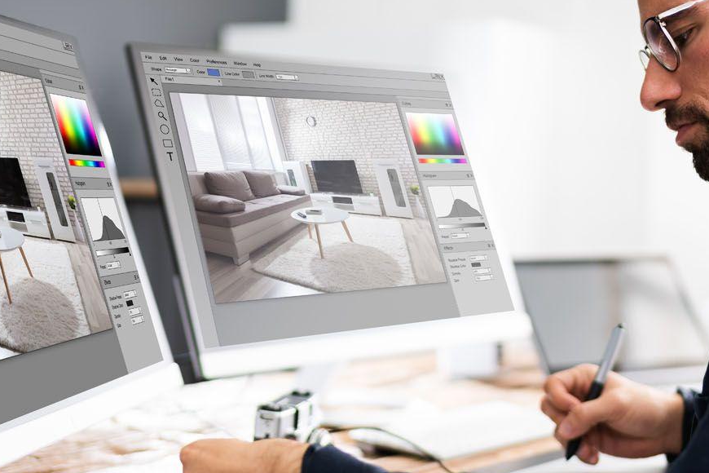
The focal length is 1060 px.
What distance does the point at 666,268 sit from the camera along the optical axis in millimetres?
2095

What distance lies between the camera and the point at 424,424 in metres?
1.43

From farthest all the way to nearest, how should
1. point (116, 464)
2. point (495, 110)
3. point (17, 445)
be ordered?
point (495, 110), point (116, 464), point (17, 445)

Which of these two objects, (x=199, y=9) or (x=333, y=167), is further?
(x=199, y=9)

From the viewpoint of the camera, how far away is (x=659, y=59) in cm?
116

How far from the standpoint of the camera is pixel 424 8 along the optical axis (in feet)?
8.44

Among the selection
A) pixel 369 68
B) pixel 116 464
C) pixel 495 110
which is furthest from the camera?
pixel 495 110

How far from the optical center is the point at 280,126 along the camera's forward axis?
1.40 m

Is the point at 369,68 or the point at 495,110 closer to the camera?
the point at 369,68

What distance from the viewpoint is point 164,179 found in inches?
50.4

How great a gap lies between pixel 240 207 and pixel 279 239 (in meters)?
0.07

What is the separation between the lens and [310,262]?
1.38 metres

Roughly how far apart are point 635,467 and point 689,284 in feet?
3.58

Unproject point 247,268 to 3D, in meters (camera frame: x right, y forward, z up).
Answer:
(-0.13, 1.32, -0.04)

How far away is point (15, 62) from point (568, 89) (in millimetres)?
1509

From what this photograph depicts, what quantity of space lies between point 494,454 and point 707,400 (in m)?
0.29

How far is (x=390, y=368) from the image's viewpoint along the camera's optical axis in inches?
78.2

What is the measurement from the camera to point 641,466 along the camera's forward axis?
1.26 meters

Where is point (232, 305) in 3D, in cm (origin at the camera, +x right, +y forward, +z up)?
(-15, 131, -8)

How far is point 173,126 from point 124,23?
1202 mm

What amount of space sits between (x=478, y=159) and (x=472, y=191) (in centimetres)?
10

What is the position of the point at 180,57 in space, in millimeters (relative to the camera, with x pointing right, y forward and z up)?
(-223, 1360, 230)

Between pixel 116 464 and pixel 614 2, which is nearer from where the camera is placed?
pixel 116 464
